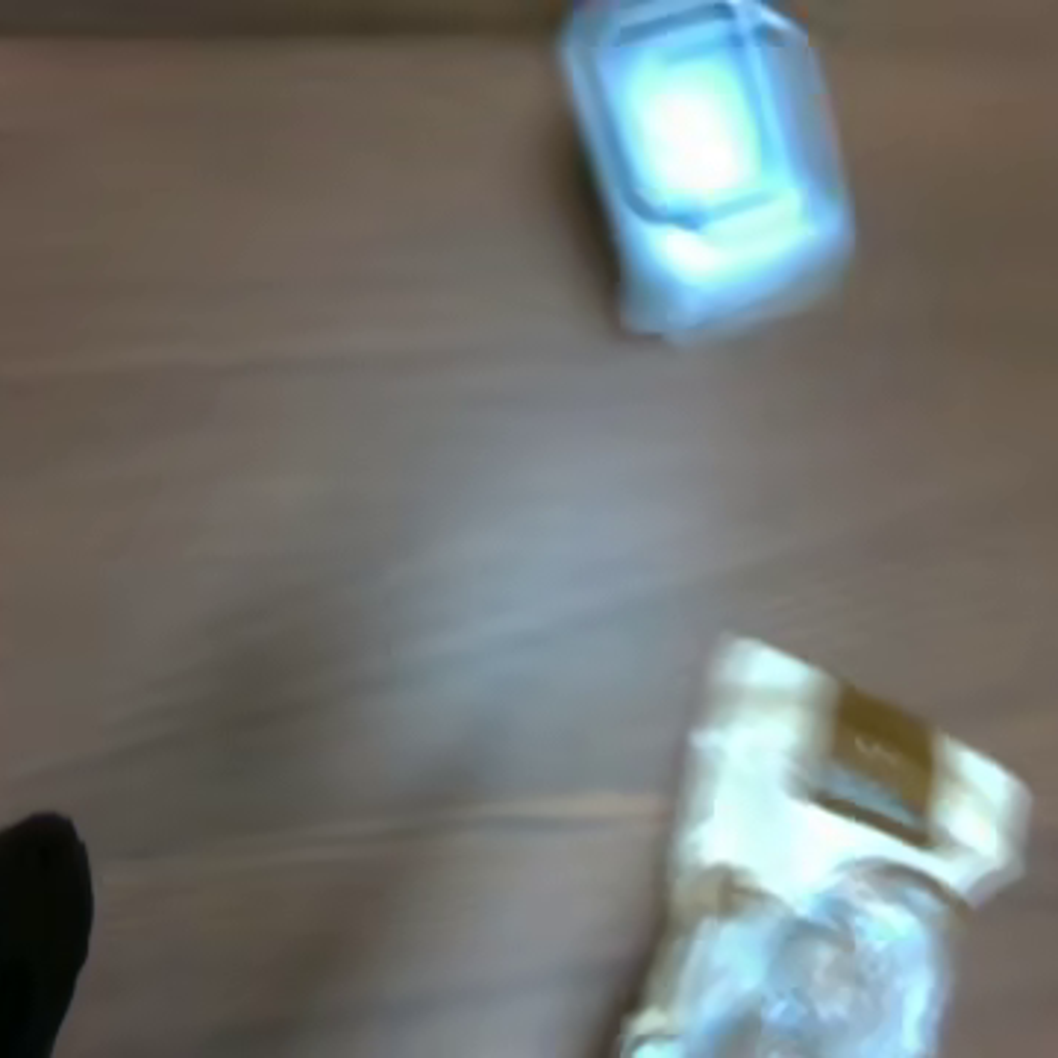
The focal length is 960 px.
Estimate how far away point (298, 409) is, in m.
0.435
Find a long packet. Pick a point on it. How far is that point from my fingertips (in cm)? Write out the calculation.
Where the fingertips would meet: at (568, 871), depth ≈ 9.5 cm
Long packet: at (850, 818), depth ≈ 44.7 cm
Ahead = object depth − fingertip depth = 44.7 − 9.5 = 35.2 cm
Right of the fingertips ≈ 12.9 cm
Down from the fingertips ≈ 10.0 cm
Total distance = √(ahead² + right² + down²) = √(35.2² + 12.9² + 10.0²) = 38.8 cm
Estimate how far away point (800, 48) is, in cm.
51.5
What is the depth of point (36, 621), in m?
0.401
